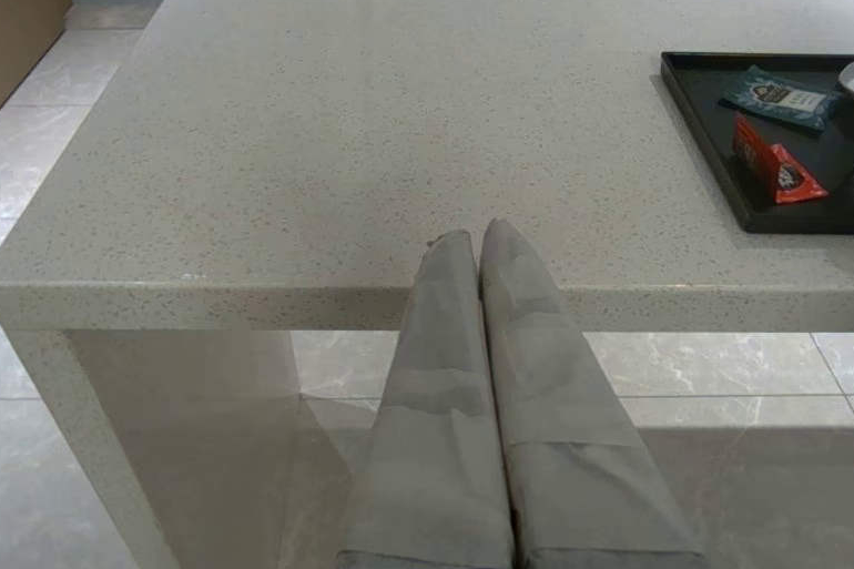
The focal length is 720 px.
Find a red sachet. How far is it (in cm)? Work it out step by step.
Location: (791, 184)
Endpoints: (735, 131), (804, 200)
Span in the image = √((804 - 735)² + (200 - 131)²) = 98 px
Actual span ≈ 6.9 cm
Depth = focal length · actual span / span in the image = 720 · 6.9 / 98 = 50.7 cm
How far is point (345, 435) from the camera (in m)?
1.400
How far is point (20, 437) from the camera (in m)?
1.362
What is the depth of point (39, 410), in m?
1.404
